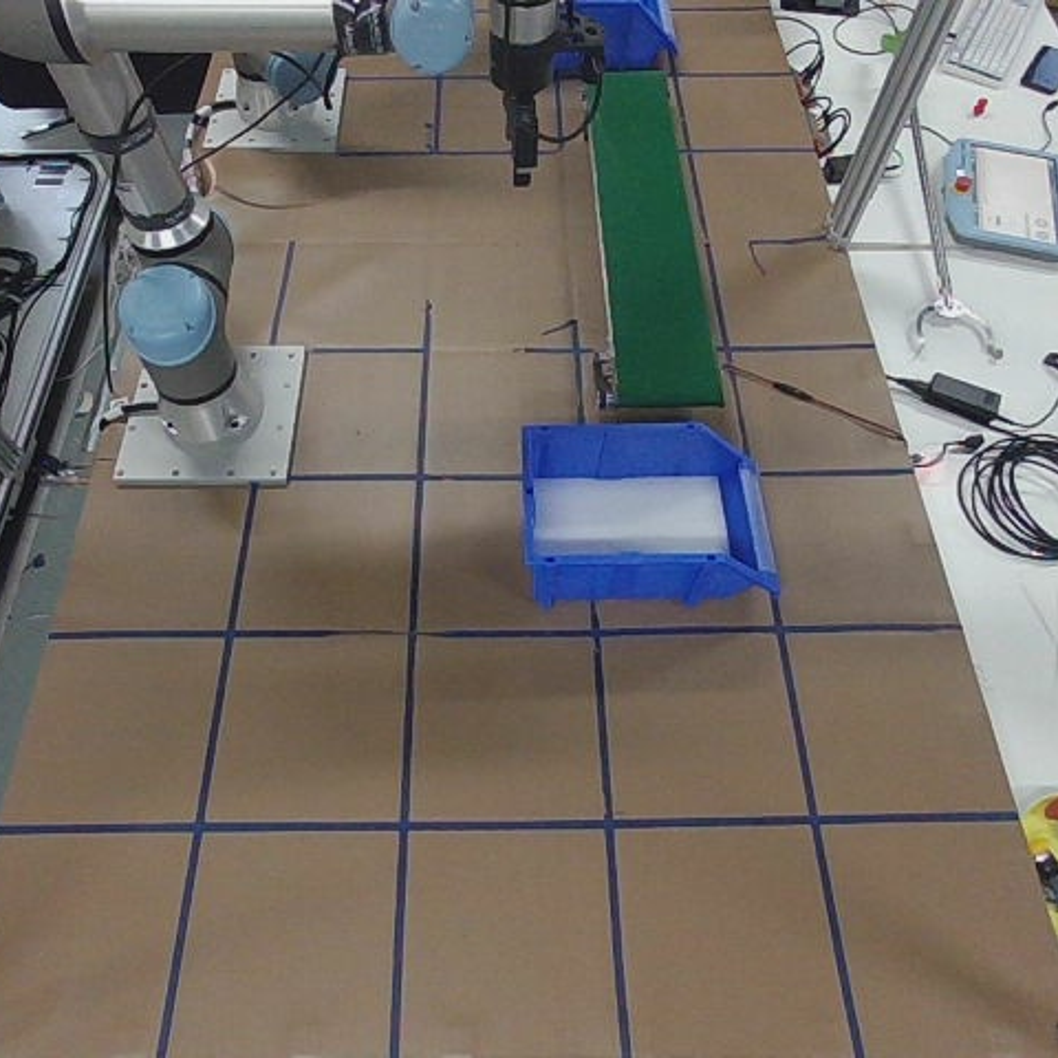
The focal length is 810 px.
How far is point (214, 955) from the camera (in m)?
0.882
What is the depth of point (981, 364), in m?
1.371
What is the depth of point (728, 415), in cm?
122.7
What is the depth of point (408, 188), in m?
1.497
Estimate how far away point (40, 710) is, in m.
1.016
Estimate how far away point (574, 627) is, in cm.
106.4
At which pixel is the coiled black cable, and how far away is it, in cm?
(986, 483), 124.9 cm
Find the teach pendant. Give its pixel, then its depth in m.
(1003, 197), 1.530 m
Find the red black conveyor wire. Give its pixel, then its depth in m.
(785, 389), 1.256 m
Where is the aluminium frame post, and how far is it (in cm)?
(918, 62), 112.4 cm
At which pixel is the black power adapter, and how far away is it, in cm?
(951, 393), 132.4 cm
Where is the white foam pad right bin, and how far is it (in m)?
(569, 514), 1.113 m
